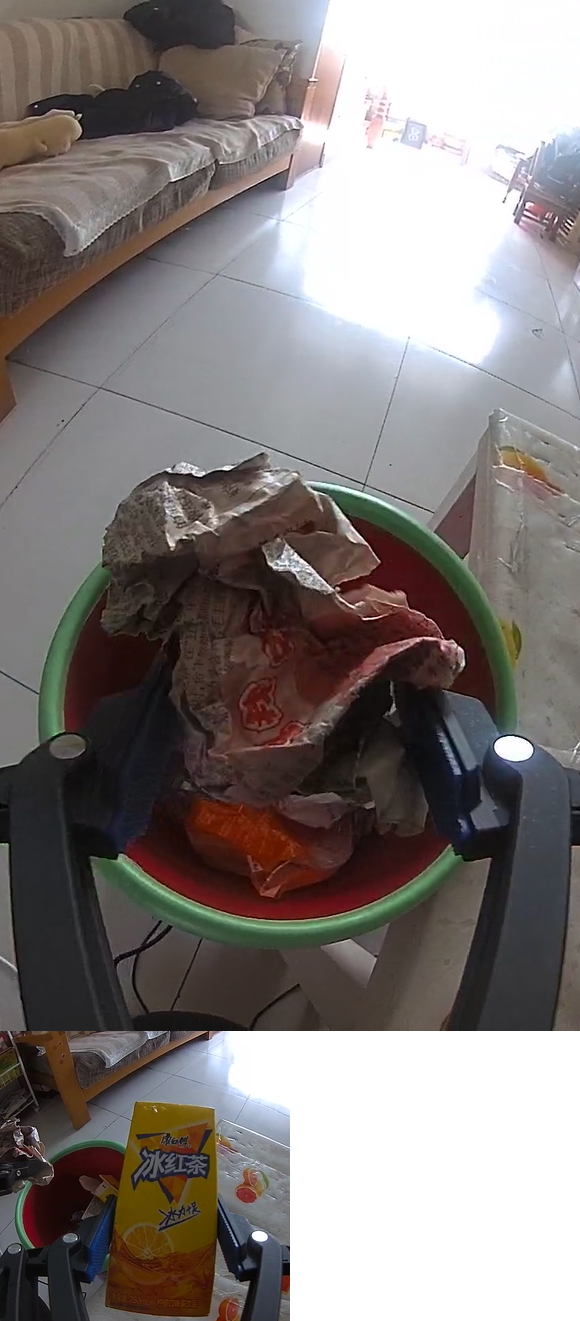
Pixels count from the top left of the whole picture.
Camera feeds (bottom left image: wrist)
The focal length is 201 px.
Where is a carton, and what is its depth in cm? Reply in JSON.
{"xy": [166, 1204], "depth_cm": 10.3}
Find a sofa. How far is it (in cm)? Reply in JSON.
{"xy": [117, 1040], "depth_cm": 105.3}
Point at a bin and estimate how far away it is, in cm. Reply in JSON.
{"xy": [68, 1158], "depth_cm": 37.2}
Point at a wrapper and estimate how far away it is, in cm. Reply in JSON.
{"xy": [19, 1145], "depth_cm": 18.3}
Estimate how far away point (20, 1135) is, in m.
0.186
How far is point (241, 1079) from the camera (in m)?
1.460
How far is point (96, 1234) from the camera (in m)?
0.080
